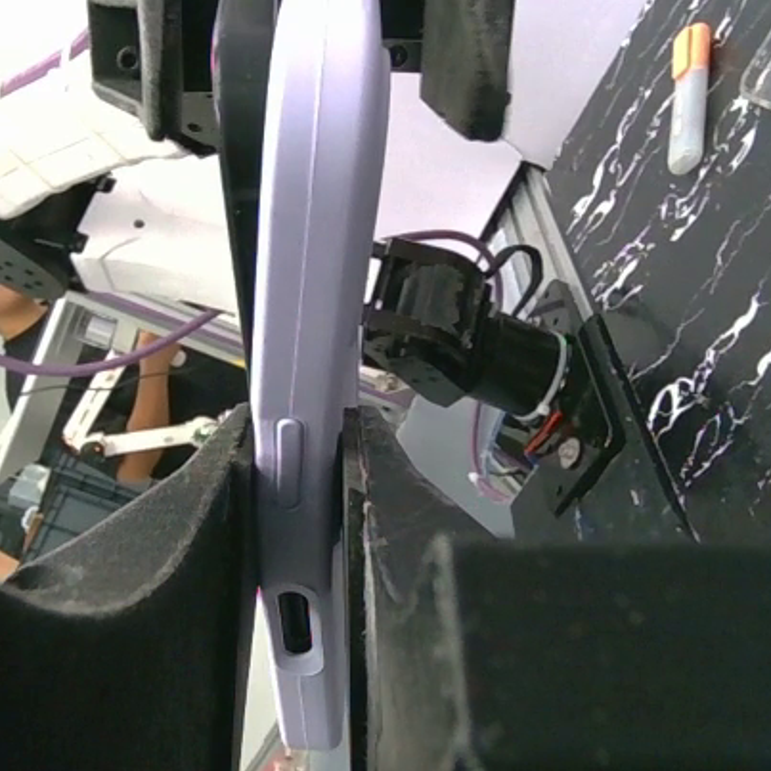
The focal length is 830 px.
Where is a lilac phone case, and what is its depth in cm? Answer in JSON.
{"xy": [322, 220], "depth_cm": 9.2}
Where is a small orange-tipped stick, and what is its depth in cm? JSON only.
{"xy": [685, 92], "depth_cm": 52.7}
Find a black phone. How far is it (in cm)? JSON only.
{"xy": [238, 123], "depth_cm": 11.3}
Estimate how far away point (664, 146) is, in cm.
55.5
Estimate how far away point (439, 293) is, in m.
0.52
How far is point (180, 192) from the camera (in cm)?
52.4
